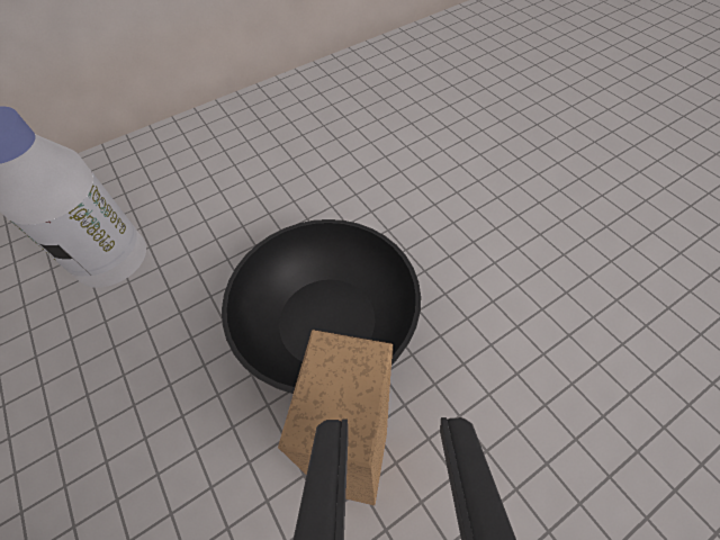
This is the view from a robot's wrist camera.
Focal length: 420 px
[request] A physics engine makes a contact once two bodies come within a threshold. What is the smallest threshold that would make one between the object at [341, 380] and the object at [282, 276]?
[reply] 0.8 centimetres
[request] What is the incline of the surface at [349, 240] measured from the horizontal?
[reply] 65°
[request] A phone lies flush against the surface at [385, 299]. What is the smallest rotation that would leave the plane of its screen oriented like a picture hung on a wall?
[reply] 51°
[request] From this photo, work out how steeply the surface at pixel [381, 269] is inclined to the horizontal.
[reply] 52°
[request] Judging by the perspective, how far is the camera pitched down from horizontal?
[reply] 57°
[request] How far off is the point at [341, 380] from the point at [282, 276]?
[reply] 16.8 centimetres
